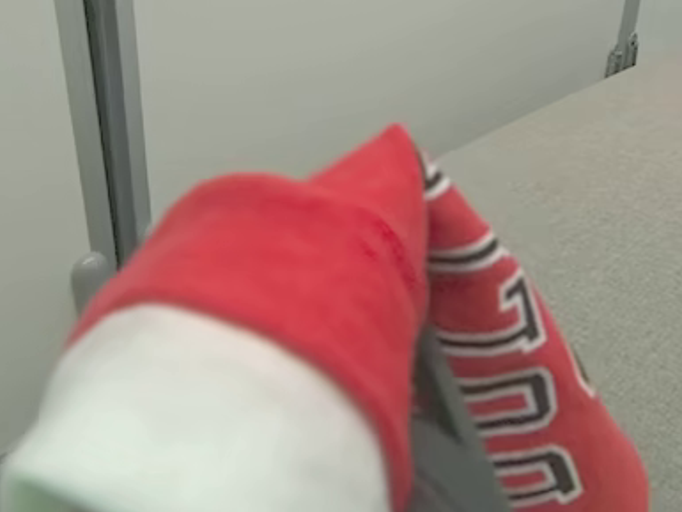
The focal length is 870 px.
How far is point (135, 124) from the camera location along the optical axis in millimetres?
803

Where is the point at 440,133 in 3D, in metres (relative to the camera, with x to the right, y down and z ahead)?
(0.137, -0.170, 1.190)

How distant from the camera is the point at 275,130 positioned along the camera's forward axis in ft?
3.098

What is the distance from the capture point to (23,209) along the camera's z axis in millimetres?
747

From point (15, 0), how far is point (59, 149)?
0.133m

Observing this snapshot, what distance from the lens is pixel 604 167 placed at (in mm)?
699

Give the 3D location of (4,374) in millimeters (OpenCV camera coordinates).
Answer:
(-301, 106, 789)

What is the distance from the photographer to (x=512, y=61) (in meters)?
1.257

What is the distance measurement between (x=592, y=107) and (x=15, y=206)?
551mm

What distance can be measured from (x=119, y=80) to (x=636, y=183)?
450mm

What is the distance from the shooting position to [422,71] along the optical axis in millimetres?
1105

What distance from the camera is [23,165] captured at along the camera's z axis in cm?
73.2

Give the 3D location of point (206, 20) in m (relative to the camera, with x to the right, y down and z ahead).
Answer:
(-0.126, -0.222, 0.818)

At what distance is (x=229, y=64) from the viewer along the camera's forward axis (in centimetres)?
86.2

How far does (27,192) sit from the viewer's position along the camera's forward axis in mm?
744
